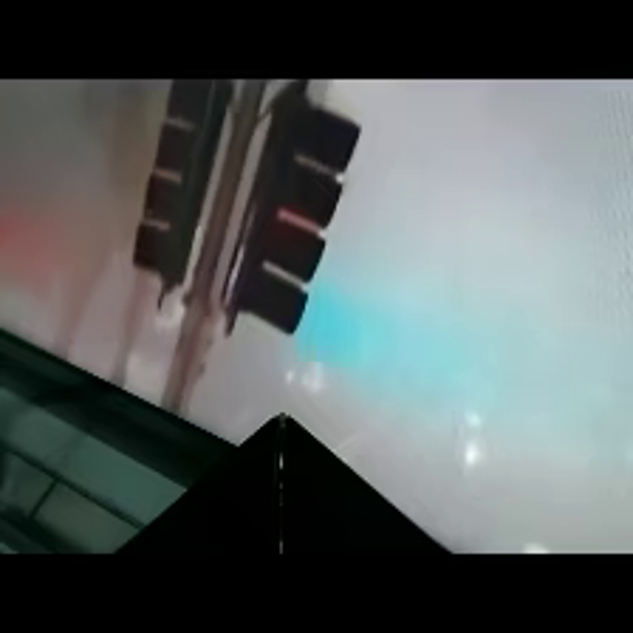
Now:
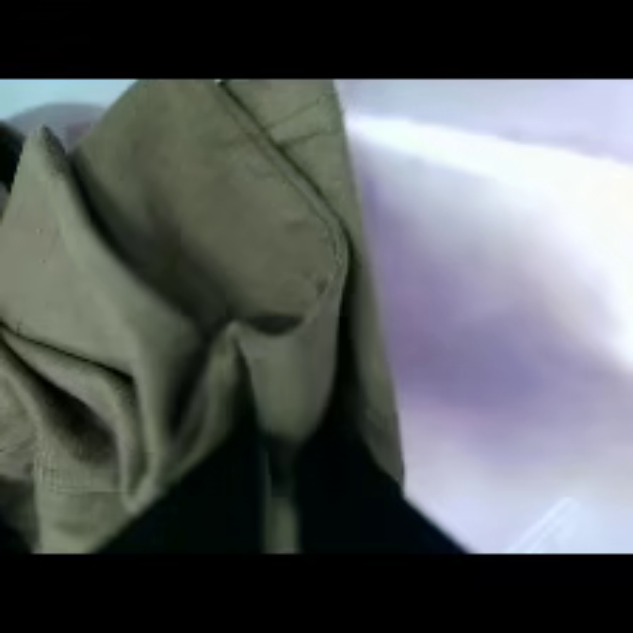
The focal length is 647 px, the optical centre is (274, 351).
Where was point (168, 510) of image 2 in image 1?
on the gripper
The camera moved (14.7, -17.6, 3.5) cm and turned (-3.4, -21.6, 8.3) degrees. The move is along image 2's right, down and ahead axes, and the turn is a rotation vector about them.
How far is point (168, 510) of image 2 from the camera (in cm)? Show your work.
In image 1: it moves with the camera, so can't triangulate
Depth ≈ 11.0 cm
